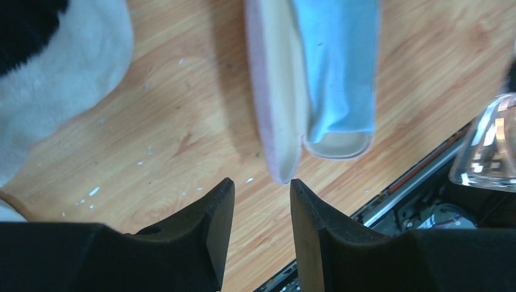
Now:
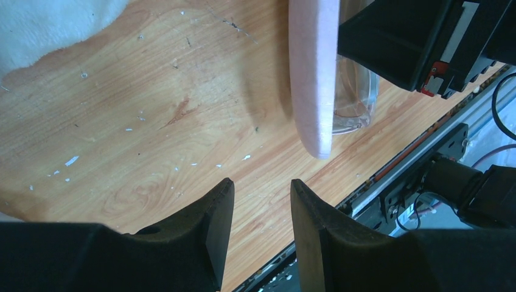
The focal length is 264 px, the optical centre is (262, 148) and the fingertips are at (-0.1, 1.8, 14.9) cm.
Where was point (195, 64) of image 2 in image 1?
[195, 103]
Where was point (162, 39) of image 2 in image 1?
[164, 86]
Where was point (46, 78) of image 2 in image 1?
[71, 127]
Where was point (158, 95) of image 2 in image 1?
[164, 132]
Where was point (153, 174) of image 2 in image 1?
[163, 199]
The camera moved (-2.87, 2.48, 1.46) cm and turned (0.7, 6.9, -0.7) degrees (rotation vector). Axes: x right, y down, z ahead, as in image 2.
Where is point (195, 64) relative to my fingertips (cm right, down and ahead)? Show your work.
Same point in image 1: (195, 103)
Lens distortion: small
With the camera's turn undone = (195, 103) rotated by (-0.7, -6.9, 0.7) degrees = (161, 104)
Shift in y = 104 - 64 = 40 px
Pixels from centre = 104 - 148 = -44 px
Depth = (focal length * move down - pixels from centre * move ahead) / shift = (264 * 2.48 - (-44) * 1.46) / 40 = (654.72 - (-64.24)) / 40 = 718.96 / 40 = 18.0 cm
Right of the camera = (x - centre x) * depth / focal length = (195 - 262) * 18.0 / 264 = -4.6 cm
Down from the camera = (y - centre y) * depth / focal length = (64 - 148) * 18.0 / 264 = -5.7 cm
Offset = (right, down, depth) - fingertips = (-4.6, -5.7, 18.0) - (-0.1, 1.8, 14.9) = (-4.5, -7.5, 3.1) cm
If I closed now, would that point be between the fingertips? no
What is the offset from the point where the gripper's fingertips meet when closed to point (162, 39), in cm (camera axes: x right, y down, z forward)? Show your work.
Same point in image 1: (164, 86)
Lens distortion: small
With the camera's turn undone = (164, 86) rotated by (-0.7, -6.9, 0.7) degrees = (127, 85)
Shift in y = 85 - 39 = 46 px
Pixels from centre = 85 - 148 = -63 px
Depth = (focal length * move down - pixels from centre * move ahead) / shift = (264 * 2.48 - (-63) * 1.46) / 46 = (654.72 - (-91.98)) / 46 = 746.7 / 46 = 16.2 cm
Right of the camera = (x - centre x) * depth / focal length = (162 - 262) * 16.2 / 264 = -6.1 cm
Down from the camera = (y - centre y) * depth / focal length = (39 - 148) * 16.2 / 264 = -6.7 cm
Offset = (right, down, depth) - fingertips = (-6.1, -6.7, 16.2) - (-0.1, 1.8, 14.9) = (-6.0, -8.5, 1.3) cm
If I closed now, would that point be between the fingertips? no
